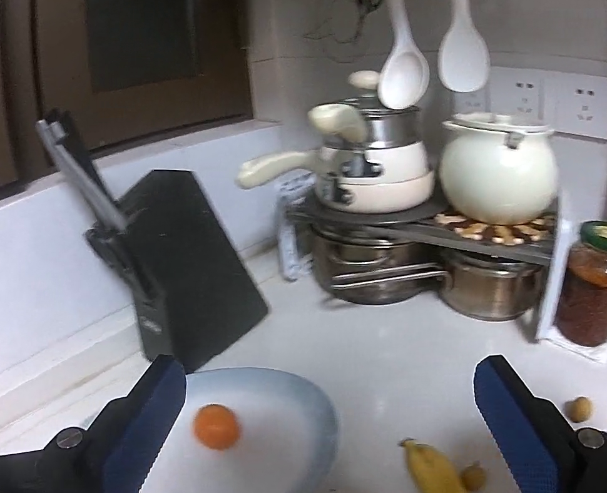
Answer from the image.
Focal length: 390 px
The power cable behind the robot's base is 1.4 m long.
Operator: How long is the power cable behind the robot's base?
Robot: The power cable is 1.4 m long.
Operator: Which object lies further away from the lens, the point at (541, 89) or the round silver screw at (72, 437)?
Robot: The point at (541, 89).
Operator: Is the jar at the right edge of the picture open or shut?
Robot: Shut with a lid
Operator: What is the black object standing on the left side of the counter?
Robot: It is a knife block with knives in it.
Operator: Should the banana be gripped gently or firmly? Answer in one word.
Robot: Gently
